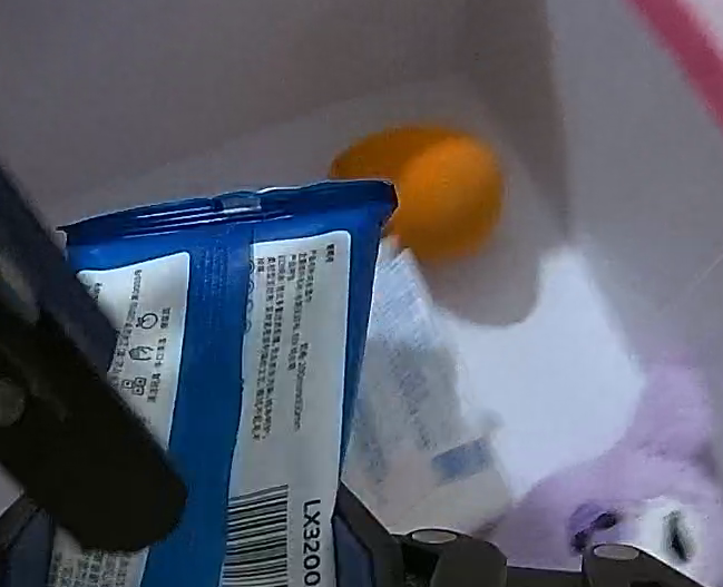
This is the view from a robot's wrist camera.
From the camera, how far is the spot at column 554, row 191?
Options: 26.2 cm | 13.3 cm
26.2 cm

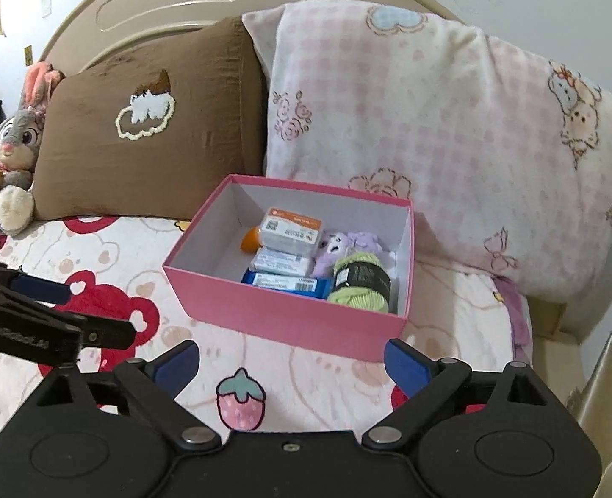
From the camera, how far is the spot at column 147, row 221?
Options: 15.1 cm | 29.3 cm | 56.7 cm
56.7 cm

